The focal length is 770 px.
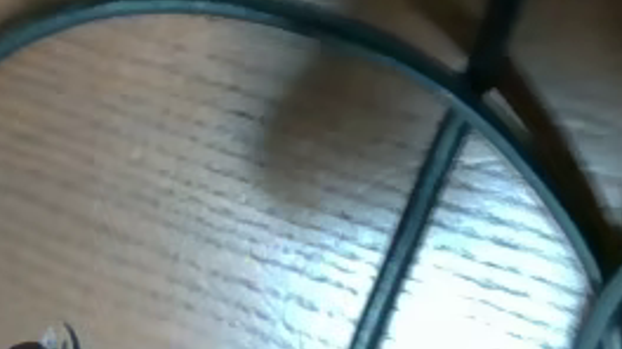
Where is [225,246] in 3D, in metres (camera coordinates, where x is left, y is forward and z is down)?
(0.015, 0.137, 0.012)

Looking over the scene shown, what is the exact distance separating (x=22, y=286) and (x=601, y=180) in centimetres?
11.3

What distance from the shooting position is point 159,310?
0.148m

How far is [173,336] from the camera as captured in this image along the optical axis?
148 millimetres

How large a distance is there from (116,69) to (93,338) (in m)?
0.056

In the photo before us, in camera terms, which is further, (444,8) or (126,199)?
(126,199)

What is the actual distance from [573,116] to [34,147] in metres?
0.097

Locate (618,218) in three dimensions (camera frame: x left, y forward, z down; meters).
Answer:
(-0.045, 0.109, 0.006)

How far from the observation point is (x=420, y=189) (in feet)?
0.391

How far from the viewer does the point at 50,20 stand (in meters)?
0.136

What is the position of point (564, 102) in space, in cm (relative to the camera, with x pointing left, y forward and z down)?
(-3.6, 10.6, -1.0)

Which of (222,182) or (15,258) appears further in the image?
(15,258)

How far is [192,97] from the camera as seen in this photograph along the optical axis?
0.130m

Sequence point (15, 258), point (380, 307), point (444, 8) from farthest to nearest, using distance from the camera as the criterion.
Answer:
point (15, 258), point (380, 307), point (444, 8)

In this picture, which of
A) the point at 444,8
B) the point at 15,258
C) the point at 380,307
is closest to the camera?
the point at 444,8

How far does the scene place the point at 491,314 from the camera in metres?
0.122

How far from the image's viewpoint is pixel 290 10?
0.118m

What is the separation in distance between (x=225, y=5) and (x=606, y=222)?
67mm

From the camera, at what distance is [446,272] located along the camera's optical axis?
4.81 inches

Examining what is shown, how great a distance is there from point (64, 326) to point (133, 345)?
0.016 metres

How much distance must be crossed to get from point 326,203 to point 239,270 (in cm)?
2.2

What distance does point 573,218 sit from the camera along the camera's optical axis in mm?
111
